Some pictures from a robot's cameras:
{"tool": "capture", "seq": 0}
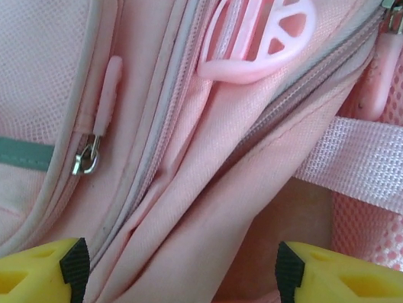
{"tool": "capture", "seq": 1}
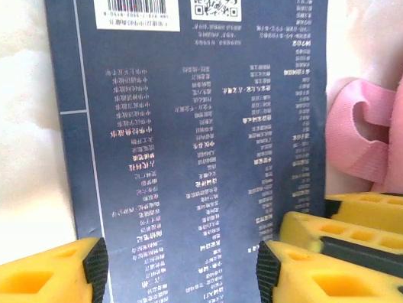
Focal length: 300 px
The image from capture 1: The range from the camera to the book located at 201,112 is 5.4 inches.
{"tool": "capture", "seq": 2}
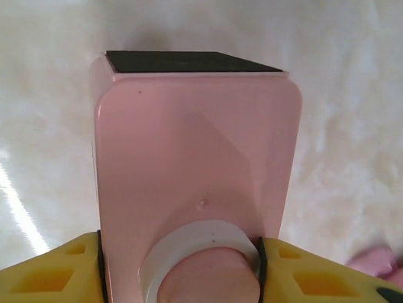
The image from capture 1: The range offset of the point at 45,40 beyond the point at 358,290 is 1.3 inches.
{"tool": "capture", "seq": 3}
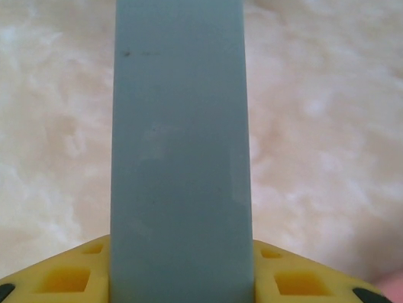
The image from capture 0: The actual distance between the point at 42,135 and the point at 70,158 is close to 0.5 inches.
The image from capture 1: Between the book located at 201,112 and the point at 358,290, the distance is 3.5 inches.
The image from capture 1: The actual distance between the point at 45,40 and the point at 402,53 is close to 9.0 inches.
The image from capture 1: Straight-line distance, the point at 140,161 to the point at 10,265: 2.5 inches.
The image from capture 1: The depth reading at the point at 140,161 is 4.9 inches.
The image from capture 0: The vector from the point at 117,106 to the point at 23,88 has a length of 1.4 inches.
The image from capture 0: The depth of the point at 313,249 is 3.4 inches.
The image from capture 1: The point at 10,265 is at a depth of 2.7 inches.
